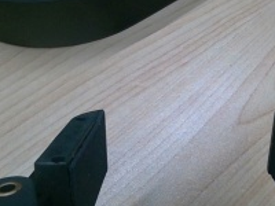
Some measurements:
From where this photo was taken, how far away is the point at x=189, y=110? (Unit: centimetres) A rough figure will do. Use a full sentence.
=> The point at x=189, y=110 has a depth from the camera of 15 centimetres.
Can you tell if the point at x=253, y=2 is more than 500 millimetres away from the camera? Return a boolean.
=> false
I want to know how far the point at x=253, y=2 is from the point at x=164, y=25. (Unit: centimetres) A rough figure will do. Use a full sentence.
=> The direct distance between the point at x=253, y=2 and the point at x=164, y=25 works out to 6 centimetres.
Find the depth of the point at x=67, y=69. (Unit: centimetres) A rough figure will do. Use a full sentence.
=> The distance from the camera to the point at x=67, y=69 is 17 centimetres.
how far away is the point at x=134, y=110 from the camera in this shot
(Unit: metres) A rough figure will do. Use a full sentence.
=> The point at x=134, y=110 appears at a camera distance of 0.15 metres.
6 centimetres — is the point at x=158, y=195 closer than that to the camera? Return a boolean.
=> false
